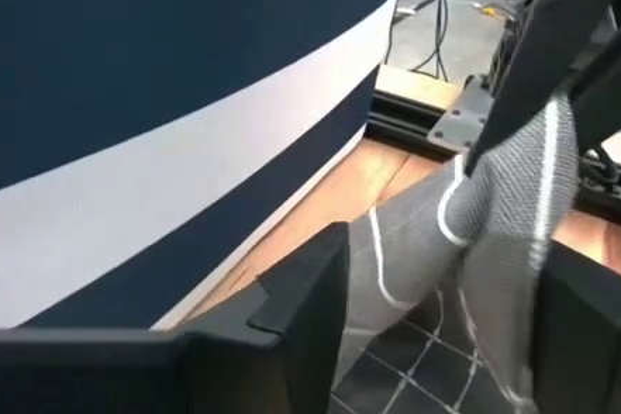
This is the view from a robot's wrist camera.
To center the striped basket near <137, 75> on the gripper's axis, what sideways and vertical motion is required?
left by 9.9 cm; up by 3.0 cm
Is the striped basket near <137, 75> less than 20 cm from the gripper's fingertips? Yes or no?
yes
